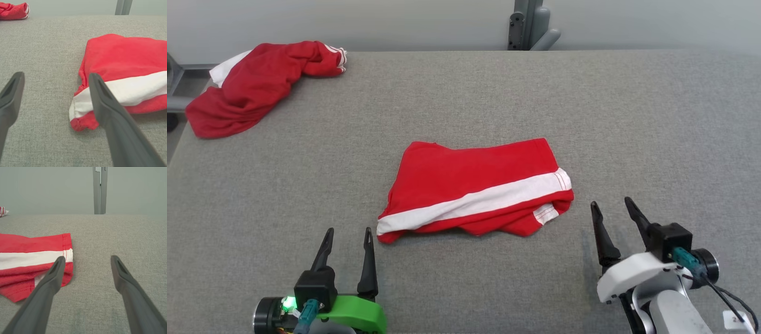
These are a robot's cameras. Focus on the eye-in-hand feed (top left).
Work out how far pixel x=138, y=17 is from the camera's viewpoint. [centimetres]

about 43.4 cm

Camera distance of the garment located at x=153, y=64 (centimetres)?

about 19.7 cm

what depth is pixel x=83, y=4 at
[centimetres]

about 69.9 cm

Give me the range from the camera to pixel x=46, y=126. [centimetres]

about 18.2 cm

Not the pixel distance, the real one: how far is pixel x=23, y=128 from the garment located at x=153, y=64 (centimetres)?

about 16.3 cm

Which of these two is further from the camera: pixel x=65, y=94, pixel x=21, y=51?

pixel x=21, y=51

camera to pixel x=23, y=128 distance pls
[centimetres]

about 17.7 cm

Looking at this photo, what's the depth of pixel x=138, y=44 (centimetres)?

about 21.9 cm

